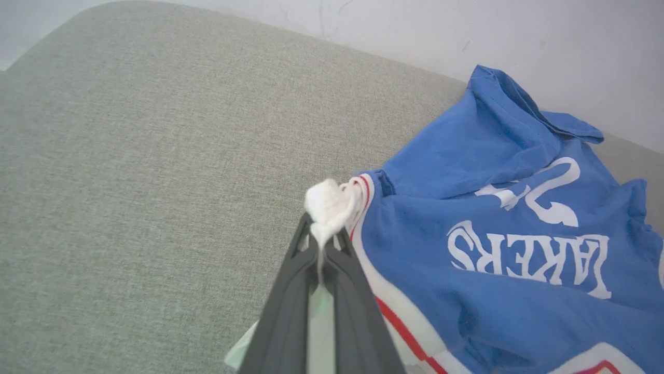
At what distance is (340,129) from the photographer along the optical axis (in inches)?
8.99

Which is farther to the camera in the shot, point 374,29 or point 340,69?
point 374,29

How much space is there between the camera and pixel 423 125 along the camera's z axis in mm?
259

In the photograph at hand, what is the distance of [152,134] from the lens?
18.8cm

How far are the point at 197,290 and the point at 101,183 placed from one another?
0.097m

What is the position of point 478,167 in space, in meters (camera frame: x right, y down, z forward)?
(0.129, -0.012, 0.225)

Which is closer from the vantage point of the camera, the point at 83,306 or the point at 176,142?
the point at 83,306

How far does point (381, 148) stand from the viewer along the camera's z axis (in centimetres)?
22.5

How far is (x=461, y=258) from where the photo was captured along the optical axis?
177mm

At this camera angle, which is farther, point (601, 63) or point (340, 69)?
point (601, 63)

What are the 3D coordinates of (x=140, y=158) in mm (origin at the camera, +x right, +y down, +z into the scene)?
(-133, -15, 175)

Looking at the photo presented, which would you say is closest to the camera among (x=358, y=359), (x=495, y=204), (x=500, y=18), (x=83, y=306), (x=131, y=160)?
(x=358, y=359)

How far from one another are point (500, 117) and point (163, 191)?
308 millimetres

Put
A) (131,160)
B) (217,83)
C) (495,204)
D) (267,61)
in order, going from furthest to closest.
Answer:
(267,61)
(217,83)
(495,204)
(131,160)

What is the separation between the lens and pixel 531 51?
451 millimetres

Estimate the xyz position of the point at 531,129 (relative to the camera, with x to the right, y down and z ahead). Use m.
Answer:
(0.204, -0.052, 0.257)

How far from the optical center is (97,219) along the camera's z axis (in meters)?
0.150

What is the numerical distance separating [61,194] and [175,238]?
0.081m

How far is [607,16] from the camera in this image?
1.265ft

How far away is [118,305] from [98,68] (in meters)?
0.212

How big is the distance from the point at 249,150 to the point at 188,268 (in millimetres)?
90

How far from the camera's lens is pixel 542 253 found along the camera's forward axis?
0.629 feet

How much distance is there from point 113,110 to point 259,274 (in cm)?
17.4
